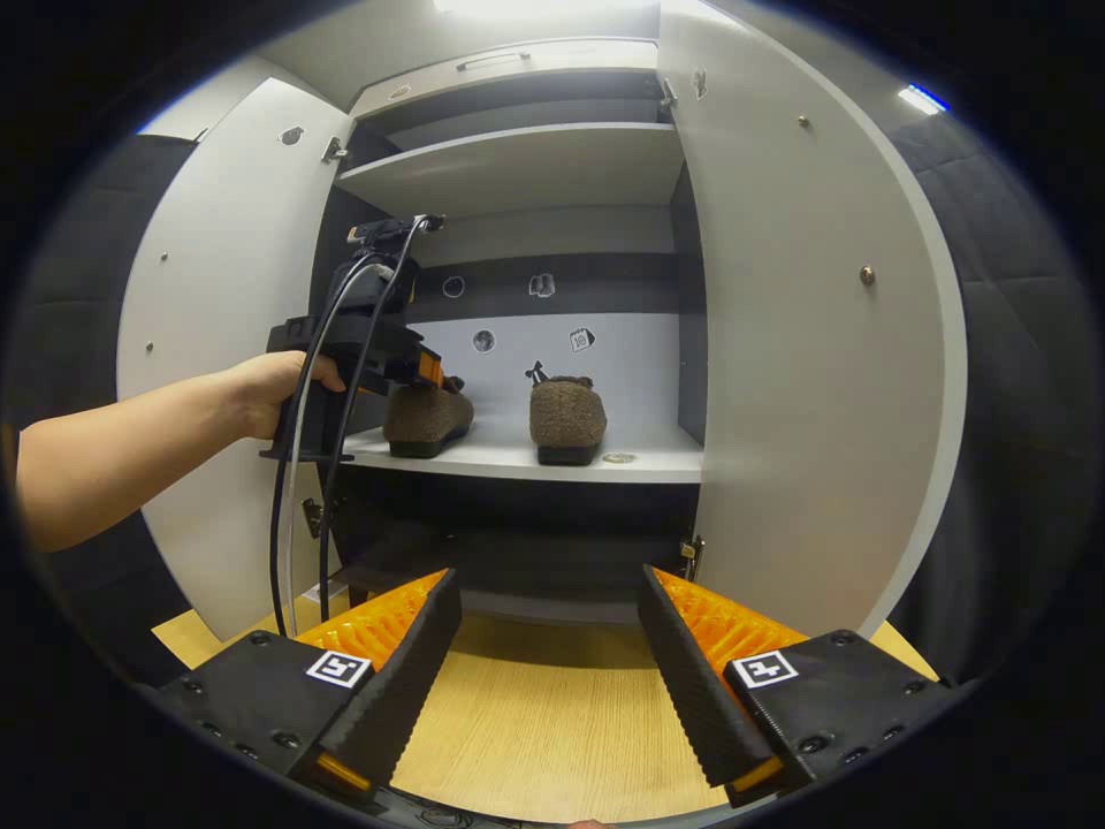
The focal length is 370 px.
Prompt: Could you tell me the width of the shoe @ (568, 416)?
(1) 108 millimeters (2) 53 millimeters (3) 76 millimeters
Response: 3

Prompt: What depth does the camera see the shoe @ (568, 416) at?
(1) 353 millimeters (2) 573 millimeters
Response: 1

